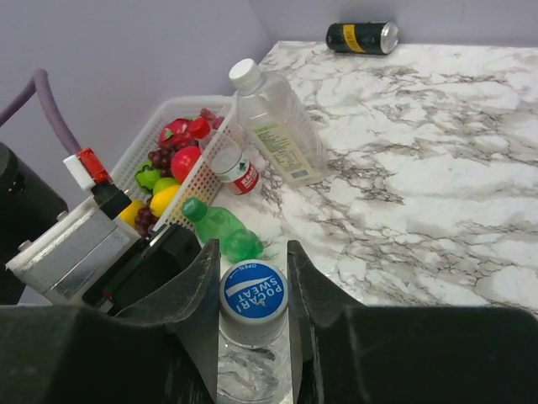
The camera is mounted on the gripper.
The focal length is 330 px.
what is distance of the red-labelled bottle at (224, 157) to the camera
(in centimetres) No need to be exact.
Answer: Estimated at 55 cm.
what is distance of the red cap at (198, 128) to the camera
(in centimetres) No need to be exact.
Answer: Estimated at 51 cm.
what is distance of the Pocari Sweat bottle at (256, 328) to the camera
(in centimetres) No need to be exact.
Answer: Estimated at 12 cm.
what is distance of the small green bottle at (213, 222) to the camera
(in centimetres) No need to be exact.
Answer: Estimated at 46 cm.
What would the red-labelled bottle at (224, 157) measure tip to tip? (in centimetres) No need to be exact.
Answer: around 16 cm
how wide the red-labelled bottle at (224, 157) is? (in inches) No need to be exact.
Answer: It measures about 2 in.
